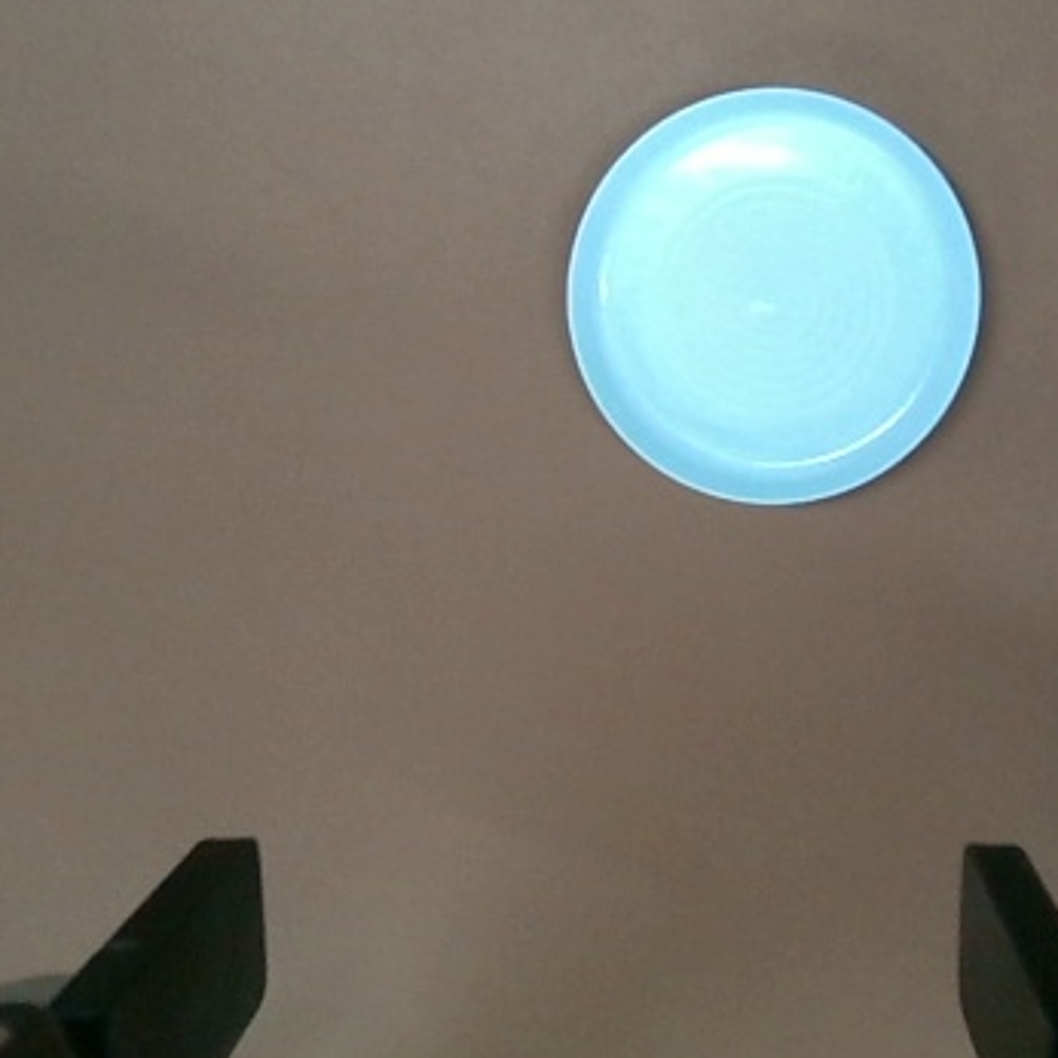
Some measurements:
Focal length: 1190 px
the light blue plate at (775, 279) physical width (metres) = 0.185
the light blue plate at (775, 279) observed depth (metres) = 0.539
